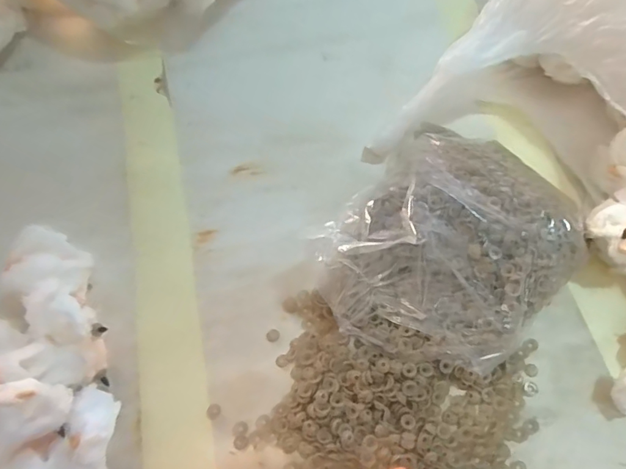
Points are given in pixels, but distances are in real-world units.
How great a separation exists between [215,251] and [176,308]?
0.169 ft

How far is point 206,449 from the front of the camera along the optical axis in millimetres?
310

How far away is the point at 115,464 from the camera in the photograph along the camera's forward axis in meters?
0.310

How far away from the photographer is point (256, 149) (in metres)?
0.431

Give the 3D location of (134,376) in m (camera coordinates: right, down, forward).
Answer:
(-0.119, 0.095, 0.335)

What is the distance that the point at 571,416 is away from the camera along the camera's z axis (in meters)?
0.299

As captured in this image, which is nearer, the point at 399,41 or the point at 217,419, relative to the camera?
the point at 217,419

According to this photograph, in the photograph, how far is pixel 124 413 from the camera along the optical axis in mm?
323

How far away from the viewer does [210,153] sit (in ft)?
1.400

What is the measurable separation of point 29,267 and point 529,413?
0.339 meters

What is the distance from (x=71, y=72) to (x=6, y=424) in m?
0.341

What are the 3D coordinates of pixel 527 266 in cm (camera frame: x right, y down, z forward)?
(14.2, 2.1, 31.0)

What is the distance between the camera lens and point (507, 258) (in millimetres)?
316

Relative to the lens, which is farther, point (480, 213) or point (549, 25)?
point (549, 25)

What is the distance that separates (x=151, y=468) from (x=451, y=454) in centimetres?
18.5

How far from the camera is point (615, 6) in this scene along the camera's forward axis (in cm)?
33.7

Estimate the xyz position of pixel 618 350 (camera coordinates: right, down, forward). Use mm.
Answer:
(213, 81, 318)

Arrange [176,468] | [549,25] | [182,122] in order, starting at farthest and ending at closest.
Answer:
[182,122]
[549,25]
[176,468]

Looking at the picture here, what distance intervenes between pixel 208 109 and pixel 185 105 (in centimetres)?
2.2

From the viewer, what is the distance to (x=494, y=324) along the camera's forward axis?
1.020 feet

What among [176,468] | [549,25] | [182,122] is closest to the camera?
[176,468]

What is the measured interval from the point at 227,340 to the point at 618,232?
28.2 centimetres

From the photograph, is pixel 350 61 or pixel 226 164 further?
pixel 350 61
